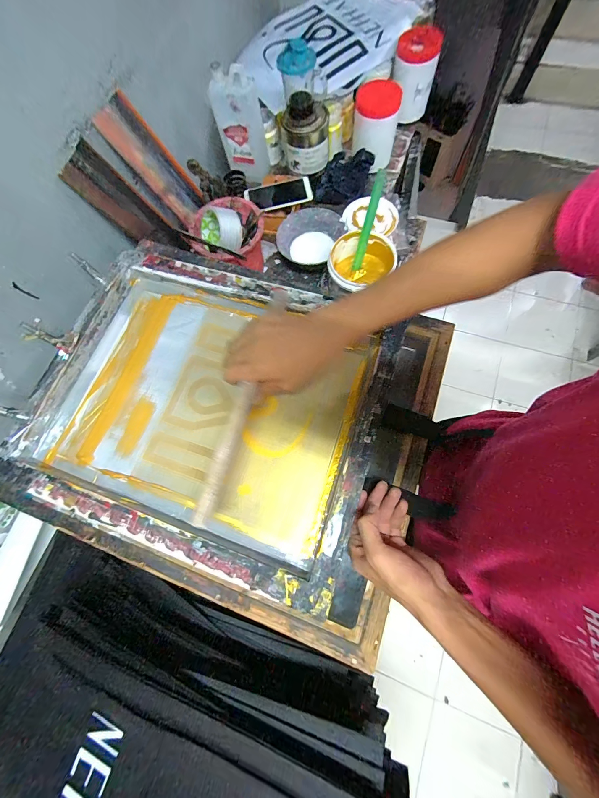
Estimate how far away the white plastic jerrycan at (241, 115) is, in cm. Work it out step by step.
Edges: (218, 63), (252, 182)
Real size ≈ 30.0 cm
Size in the image = sqrt((252 - 218)^2 + (182 - 63)^2) = 124 px
Focal length ≈ 290 px
Distance from the camera = focal length * real size / size in the image = 290 * 30.0 / 124 = 70.2 cm
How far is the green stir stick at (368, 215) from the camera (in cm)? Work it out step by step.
Edges: (383, 169), (354, 273)
Real size ≈ 20.9 cm
Size in the image = sqrt((383 - 354)^2 + (273 - 169)^2) = 108 px
Distance from the camera = focal length * real size / size in the image = 290 * 20.9 / 108 = 56.1 cm
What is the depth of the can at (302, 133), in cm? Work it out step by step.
Edges: (304, 90), (304, 175)
Real size ≈ 19.9 cm
Size in the image = 175 - 90 = 85 px
Distance from the camera = focal length * real size / size in the image = 290 * 19.9 / 85 = 67.9 cm
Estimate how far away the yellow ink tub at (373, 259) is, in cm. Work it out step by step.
Edges: (327, 261), (397, 261)
Real size ≈ 14.0 cm
Size in the image = 397 - 327 = 70 px
Distance from the camera = focal length * real size / size in the image = 290 * 14.0 / 70 = 58.0 cm
